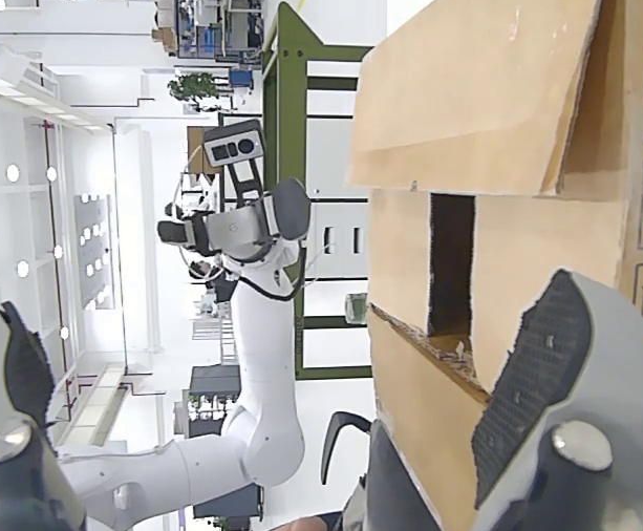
* **depth separation the spot at x=591, y=255 to the spot at x=88, y=358:** 6.55 meters.
* **lens-to-spot at x=115, y=319 distance:** 6.81 meters.
* **nearer item, the spot at x=623, y=409 vs the spot at x=108, y=310:** The spot at x=623, y=409.
